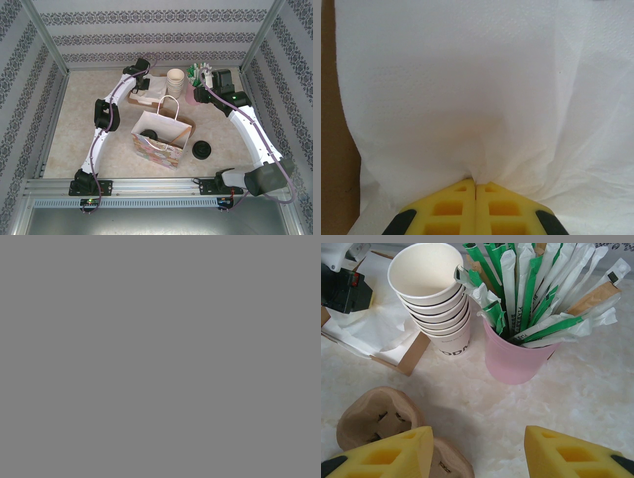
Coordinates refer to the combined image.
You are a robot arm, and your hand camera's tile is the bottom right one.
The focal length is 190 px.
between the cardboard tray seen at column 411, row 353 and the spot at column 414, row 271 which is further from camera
The cardboard tray seen at column 411, row 353, it's more distant.
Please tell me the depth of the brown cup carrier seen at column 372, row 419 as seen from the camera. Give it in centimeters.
The camera is 30.8cm from the brown cup carrier seen at column 372, row 419.
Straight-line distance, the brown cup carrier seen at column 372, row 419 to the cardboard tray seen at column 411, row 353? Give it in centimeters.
12.6cm or so.
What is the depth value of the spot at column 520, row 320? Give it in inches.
I'd say 9.4in.
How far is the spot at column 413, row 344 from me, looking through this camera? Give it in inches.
It's roughly 13.3in from the lens.
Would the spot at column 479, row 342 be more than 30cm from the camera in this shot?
Yep.
